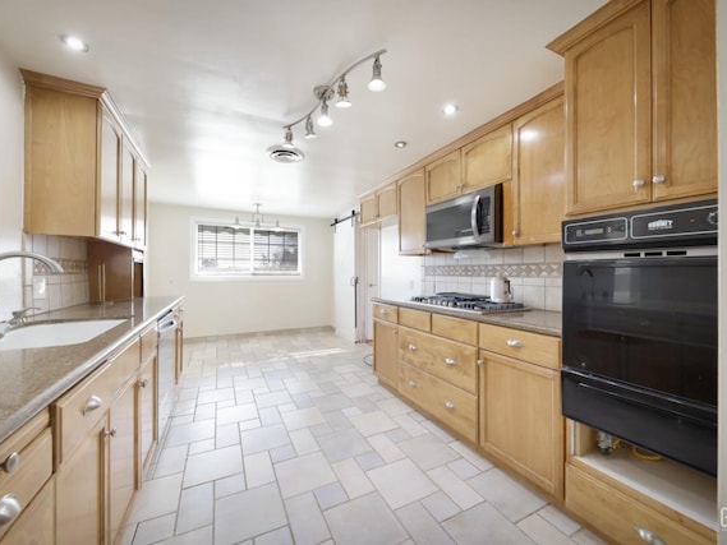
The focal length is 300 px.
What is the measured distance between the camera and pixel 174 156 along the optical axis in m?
2.72

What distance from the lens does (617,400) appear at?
121 centimetres

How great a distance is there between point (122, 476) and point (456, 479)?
5.32 feet

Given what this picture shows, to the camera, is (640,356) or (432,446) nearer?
(640,356)

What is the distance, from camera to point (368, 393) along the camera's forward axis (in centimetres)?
287

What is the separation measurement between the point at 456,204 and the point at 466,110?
0.66 meters

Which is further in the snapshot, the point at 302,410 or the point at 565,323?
the point at 302,410

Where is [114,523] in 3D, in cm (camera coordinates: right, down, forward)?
(-94, 95, 113)

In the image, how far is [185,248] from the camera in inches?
190

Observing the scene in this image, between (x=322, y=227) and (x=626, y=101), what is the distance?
16.4 ft

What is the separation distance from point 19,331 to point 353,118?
2.14 metres

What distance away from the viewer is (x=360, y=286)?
4.93m

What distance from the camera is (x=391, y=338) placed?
2803 mm

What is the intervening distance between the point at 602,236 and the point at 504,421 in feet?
3.68

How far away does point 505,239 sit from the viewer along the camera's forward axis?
2056 mm

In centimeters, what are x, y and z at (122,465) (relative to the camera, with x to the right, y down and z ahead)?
(-100, 79, 123)

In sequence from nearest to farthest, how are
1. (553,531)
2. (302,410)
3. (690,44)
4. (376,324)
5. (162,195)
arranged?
(690,44)
(553,531)
(302,410)
(376,324)
(162,195)

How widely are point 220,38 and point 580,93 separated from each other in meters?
1.63

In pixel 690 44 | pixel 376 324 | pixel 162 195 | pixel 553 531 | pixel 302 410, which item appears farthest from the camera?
pixel 162 195

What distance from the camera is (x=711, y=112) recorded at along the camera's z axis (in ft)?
3.25

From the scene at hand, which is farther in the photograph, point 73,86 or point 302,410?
point 302,410

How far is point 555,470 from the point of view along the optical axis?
1.45m

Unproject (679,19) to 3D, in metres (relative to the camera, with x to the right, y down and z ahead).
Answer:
(1.11, -0.89, 1.06)
